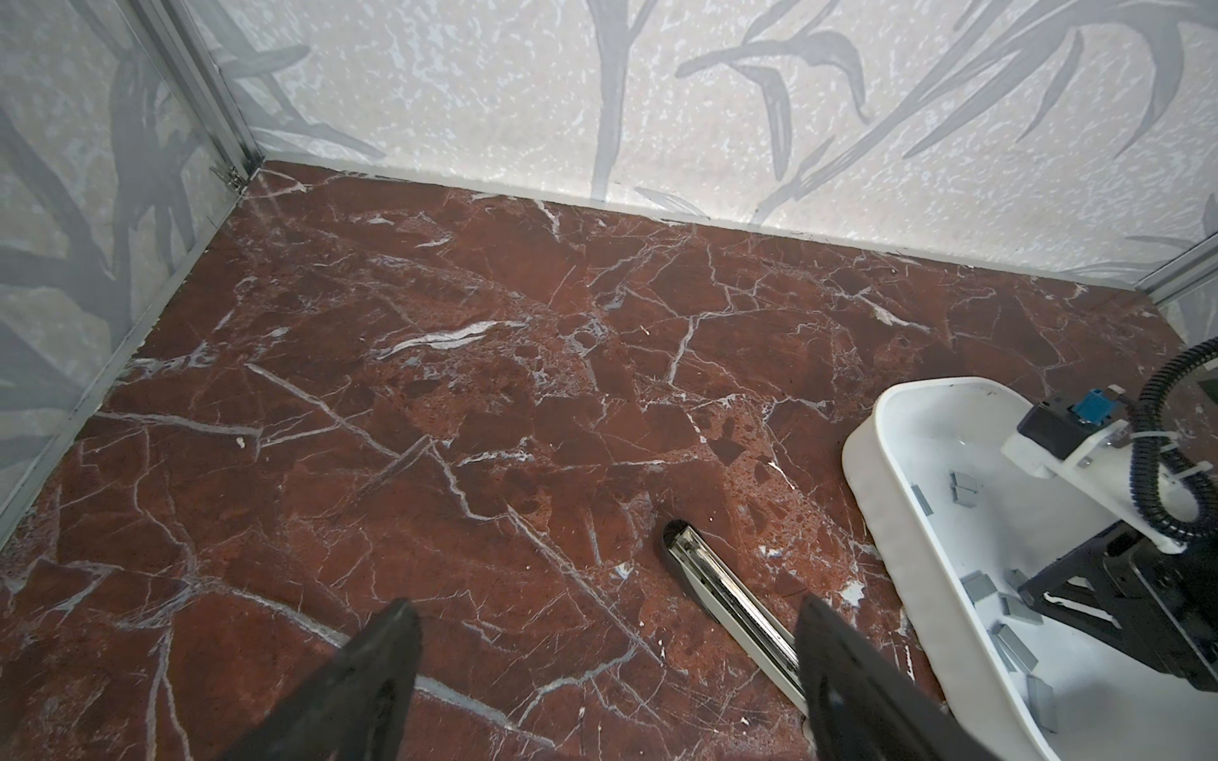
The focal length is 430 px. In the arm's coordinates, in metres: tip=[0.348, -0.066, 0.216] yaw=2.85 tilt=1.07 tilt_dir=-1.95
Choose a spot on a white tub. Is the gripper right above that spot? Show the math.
White tub: pixel (1029, 537)
Going straight down, the gripper lands at: (550, 668)
Offset right in the image ≈ 0.385 m
Offset up in the image ≈ 0.083 m
Image right, in the arm's axes = (cos(yaw), sin(yaw)) = (cos(2.85), sin(2.85)) = (-0.958, 0.287)
Image up, in the arm's axes = (-sin(yaw), cos(yaw)) = (-0.287, -0.958)
Move = offset right · image right + offset up · image up = 0.385 · (-0.958, 0.287) + 0.083 · (-0.287, -0.958) = (-0.393, 0.031) m
Target = tip + move = (0.348, -0.066) + (-0.393, 0.031) = (-0.045, -0.035) m
Length of the move = √((-0.393)² + 0.031²) = 0.394 m
Lined up (within 0.02 m)? 0.394 ≥ 0.02, so no
